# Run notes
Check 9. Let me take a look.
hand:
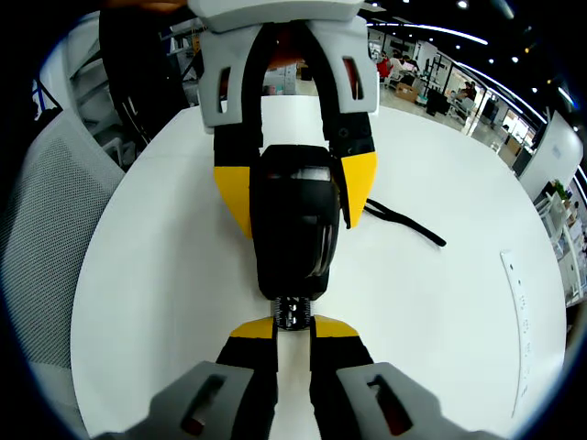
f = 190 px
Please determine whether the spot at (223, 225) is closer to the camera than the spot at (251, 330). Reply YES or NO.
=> NO
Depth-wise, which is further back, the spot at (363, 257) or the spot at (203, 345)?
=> Probably the spot at (363, 257).
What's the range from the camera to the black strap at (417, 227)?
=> About 169 mm from the camera.
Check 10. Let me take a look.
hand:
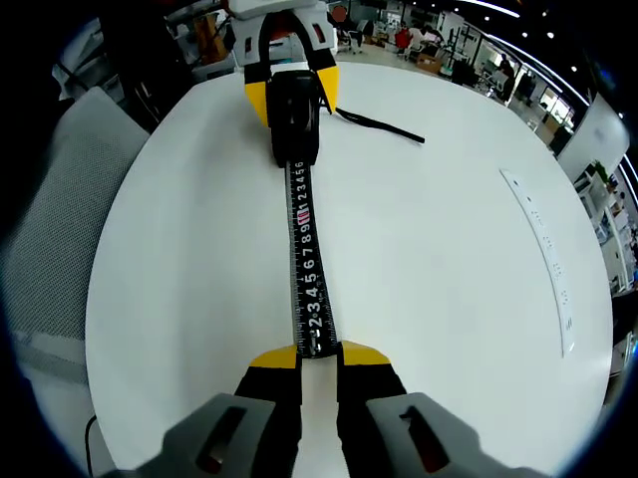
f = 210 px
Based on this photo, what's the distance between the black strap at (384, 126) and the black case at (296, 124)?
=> 135 mm or so.
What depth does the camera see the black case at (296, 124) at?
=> The camera is 152 mm from the black case at (296, 124).
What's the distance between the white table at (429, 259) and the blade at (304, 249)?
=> That's roughly 99 mm.
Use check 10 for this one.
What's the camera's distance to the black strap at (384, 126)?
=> About 228 mm.
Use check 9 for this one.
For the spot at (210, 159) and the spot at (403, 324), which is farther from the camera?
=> The spot at (210, 159), it's more distant.
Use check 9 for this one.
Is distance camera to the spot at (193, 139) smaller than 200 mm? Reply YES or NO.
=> NO
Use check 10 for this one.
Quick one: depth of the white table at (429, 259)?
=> It's roughly 155 mm from the lens.
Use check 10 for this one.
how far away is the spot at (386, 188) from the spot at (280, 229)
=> About 103 mm, straight-line.
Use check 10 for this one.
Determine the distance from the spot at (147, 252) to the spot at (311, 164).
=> Close to 181 mm.
